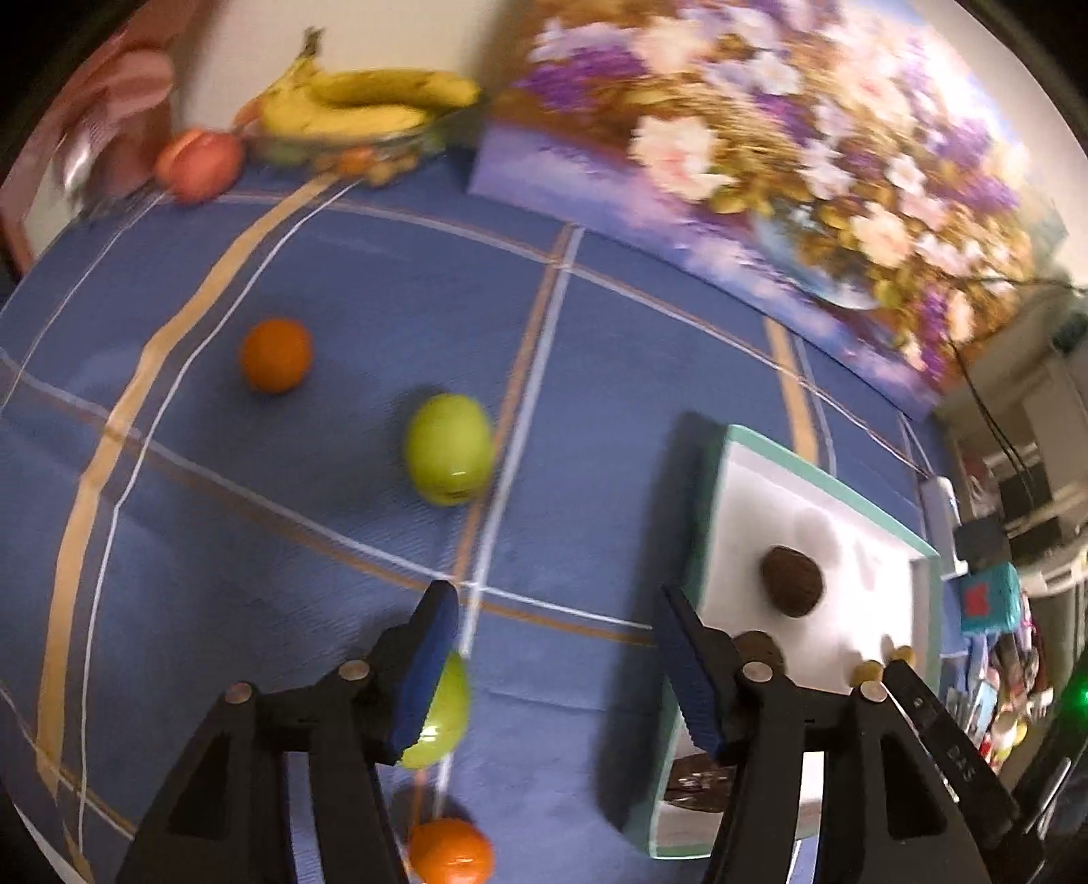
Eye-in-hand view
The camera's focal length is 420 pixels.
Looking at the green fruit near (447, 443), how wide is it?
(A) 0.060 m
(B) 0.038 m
B
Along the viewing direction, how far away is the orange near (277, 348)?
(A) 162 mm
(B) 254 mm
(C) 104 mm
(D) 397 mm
A
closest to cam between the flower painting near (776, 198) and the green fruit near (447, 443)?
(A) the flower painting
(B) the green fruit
B
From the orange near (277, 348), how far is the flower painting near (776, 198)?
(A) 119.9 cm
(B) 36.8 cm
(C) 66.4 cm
B
